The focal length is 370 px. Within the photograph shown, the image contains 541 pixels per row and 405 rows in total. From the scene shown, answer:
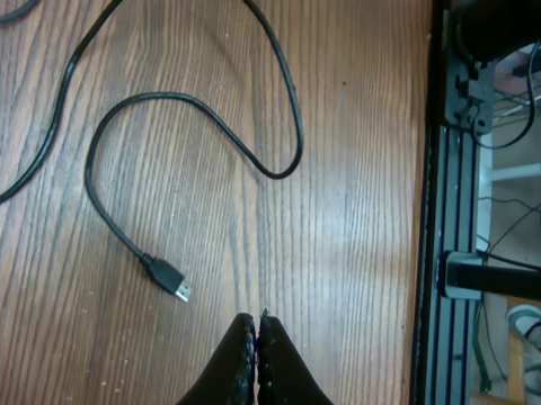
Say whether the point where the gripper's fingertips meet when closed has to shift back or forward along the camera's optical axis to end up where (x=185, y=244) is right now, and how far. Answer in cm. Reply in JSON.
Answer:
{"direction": "forward", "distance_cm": 18.9}

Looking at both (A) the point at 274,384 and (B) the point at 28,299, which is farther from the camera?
(B) the point at 28,299

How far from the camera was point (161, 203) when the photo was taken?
0.914ft

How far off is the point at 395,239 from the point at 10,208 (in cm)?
32.6

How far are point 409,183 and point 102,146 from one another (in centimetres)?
29.1

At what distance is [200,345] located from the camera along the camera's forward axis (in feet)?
0.932

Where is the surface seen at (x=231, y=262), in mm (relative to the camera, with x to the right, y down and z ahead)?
(-32, 49, 298)

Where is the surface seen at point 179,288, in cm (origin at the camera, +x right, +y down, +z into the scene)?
(-6.8, 6.4, 27.1)

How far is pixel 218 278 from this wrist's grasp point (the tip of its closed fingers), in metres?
0.203

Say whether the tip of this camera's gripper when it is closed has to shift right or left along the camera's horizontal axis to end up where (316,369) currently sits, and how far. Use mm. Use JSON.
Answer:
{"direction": "right", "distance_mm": 43}

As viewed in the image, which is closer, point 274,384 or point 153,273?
point 274,384

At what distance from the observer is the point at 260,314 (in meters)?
0.306

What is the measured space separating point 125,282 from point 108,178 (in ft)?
0.254

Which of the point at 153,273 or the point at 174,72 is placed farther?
the point at 174,72

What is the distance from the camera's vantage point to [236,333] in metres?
0.081

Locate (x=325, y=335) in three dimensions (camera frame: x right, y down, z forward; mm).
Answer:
(49, 120, 330)

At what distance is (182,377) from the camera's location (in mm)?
278

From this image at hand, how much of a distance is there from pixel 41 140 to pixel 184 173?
0.331ft

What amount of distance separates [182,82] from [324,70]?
0.445 feet

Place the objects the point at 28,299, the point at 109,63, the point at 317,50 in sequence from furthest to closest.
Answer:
the point at 317,50
the point at 109,63
the point at 28,299

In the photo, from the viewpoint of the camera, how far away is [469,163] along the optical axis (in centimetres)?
39.2

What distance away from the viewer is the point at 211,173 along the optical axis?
0.296 meters

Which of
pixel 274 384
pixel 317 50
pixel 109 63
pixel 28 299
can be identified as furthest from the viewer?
pixel 317 50

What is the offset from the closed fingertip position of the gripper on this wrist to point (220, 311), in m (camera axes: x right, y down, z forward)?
(-0.037, 0.053, 0.197)

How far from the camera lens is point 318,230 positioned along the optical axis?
33.3 centimetres

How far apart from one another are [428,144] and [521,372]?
1.268 meters

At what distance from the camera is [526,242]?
61.81 inches
